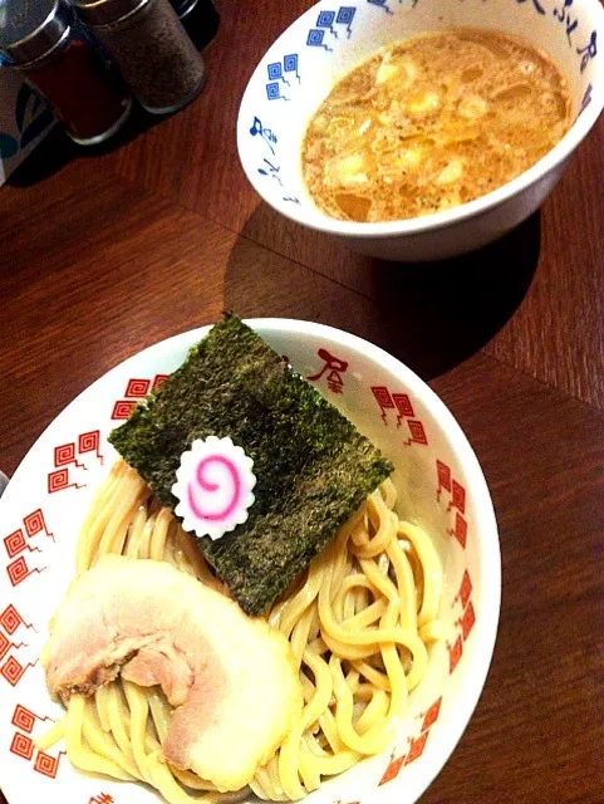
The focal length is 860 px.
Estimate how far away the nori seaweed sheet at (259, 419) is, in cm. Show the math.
Opposite edges: (161, 383), (326, 544)
Real size ~ 9.0 cm
Apparent size = sqrt((326 - 161)**2 + (544 - 383)**2) = 231 px
Depth = focal length * real size / apparent size = 860 * 9.0 / 231 = 33.5 cm
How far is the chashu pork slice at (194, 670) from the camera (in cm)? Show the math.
Opposite edges: (61, 602), (287, 732)
Real size ~ 9.8 cm
Apparent size = sqrt((287 - 61)**2 + (732 - 602)**2) = 261 px
Depth = focal length * real size / apparent size = 860 * 9.8 / 261 = 32.3 cm
